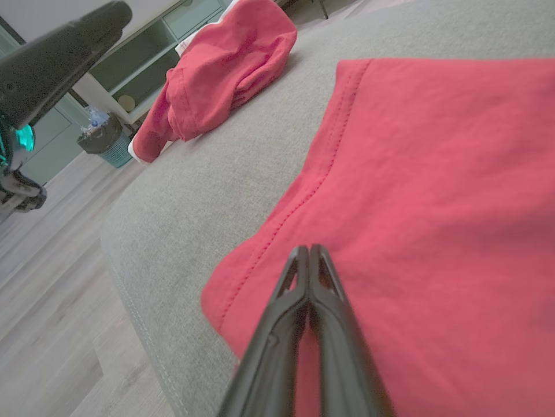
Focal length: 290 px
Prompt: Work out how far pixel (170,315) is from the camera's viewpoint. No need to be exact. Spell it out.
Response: twenty-one centimetres

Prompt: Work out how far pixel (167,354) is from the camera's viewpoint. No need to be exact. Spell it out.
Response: twenty centimetres

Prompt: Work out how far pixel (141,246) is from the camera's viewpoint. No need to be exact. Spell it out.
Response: thirty centimetres

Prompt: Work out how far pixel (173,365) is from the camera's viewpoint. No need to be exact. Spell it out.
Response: nineteen centimetres

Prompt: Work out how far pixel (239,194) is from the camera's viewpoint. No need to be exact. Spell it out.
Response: twenty-four centimetres

